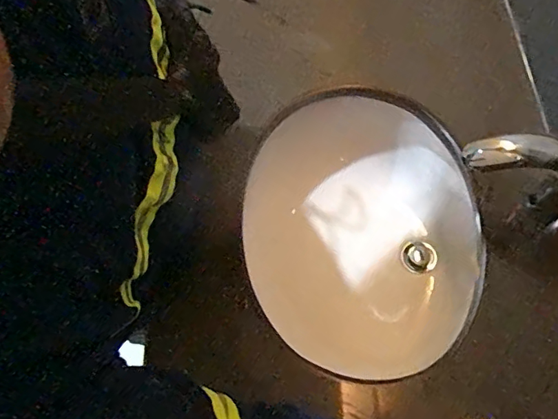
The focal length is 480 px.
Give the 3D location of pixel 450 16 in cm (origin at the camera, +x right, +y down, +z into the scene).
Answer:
(30.5, -34.2, 85.4)

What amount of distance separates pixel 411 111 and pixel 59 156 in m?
0.56

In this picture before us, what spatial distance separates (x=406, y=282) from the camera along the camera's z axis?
0.83 m

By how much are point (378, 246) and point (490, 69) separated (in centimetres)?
34.7

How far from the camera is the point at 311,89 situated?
30.30 inches

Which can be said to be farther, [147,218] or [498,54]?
[498,54]

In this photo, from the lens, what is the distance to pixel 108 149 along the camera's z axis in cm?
38.0

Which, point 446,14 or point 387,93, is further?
point 446,14

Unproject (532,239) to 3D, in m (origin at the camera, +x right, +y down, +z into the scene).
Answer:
(0.356, 0.042, 0.676)

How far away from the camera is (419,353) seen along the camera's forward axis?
29.63 inches

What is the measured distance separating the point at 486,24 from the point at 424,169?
270 mm

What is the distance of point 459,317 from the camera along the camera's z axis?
0.79m

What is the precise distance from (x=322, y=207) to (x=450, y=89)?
0.939 feet

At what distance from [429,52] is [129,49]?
1.938 ft

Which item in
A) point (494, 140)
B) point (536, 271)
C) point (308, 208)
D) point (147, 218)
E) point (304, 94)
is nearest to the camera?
point (147, 218)

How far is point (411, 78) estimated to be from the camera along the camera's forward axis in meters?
0.78

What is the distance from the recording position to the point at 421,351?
0.76 m

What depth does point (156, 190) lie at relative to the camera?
40.2 centimetres

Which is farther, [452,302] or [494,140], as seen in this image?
[452,302]

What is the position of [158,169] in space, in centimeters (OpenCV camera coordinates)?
(-10.0, -3.3, 39.9)

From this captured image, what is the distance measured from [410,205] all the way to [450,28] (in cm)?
31.7

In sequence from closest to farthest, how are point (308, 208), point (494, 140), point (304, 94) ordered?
point (494, 140) → point (304, 94) → point (308, 208)

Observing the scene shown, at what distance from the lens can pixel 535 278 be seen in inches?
26.29
